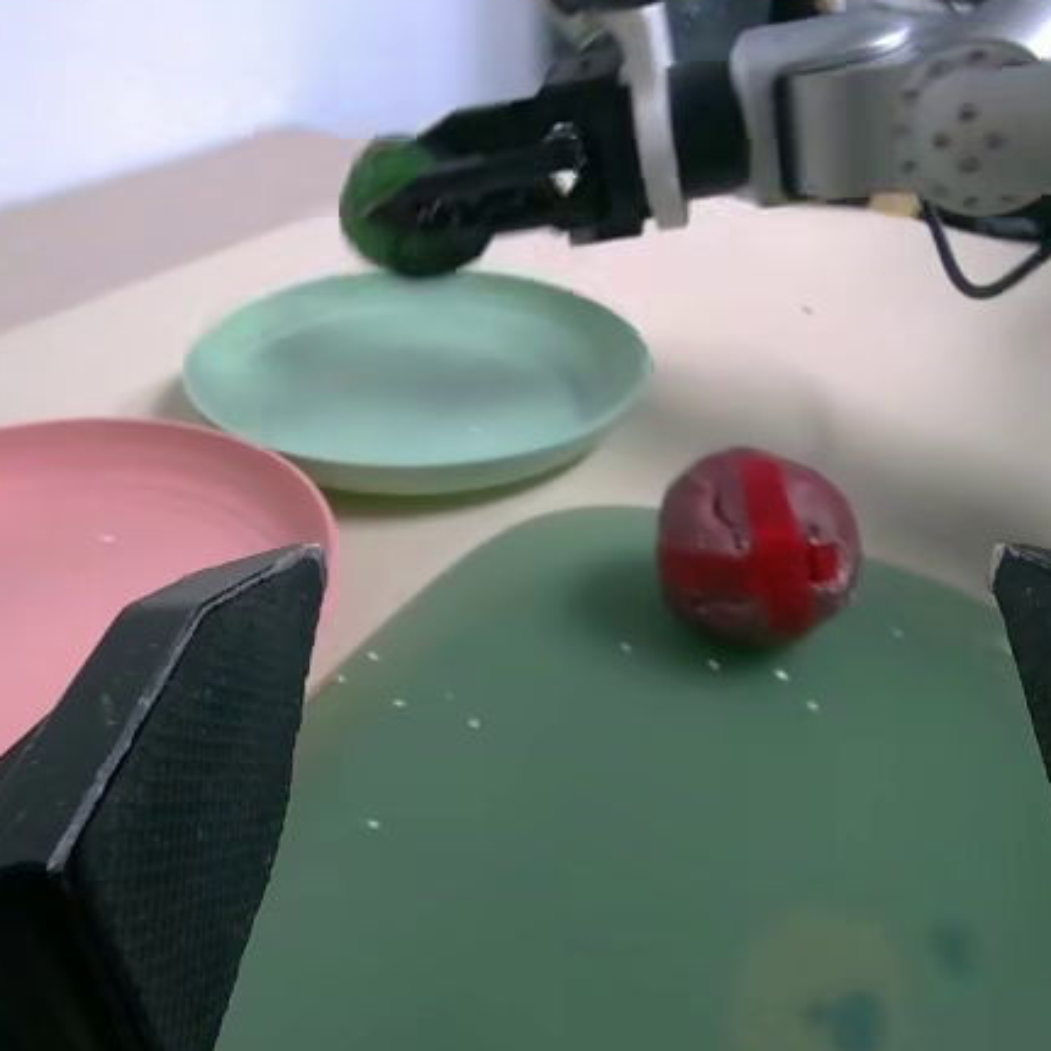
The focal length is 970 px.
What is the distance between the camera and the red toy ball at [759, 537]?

10.1 inches, roughly.

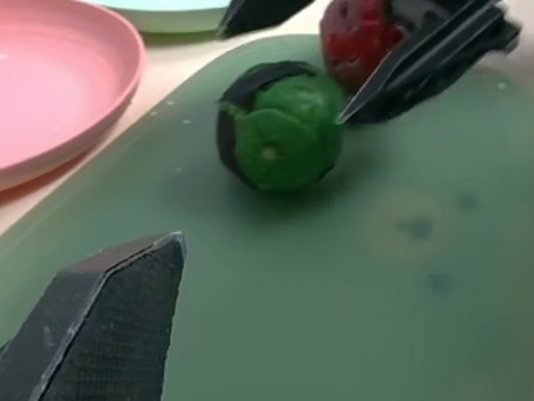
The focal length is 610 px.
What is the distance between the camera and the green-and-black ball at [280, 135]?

9.3 inches, roughly.

